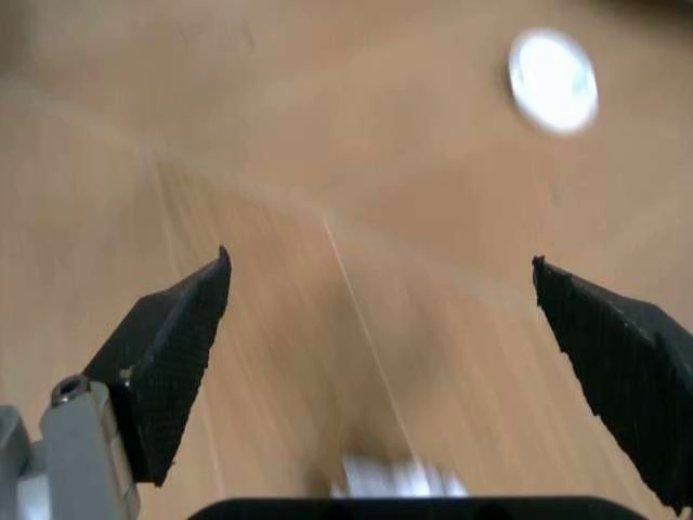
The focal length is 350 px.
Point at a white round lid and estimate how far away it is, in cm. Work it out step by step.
Location: (552, 79)
Opposite edges: (511, 89), (593, 72)
Span in the image = √((593 - 511)² + (89 - 72)²) = 84 px
True span ≈ 9.6 cm
Depth = focal length × true span / span in the image = 350 × 9.6 / 84 = 40.0 cm
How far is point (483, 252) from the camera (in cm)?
32.8
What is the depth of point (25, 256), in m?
0.32
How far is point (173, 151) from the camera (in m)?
0.36
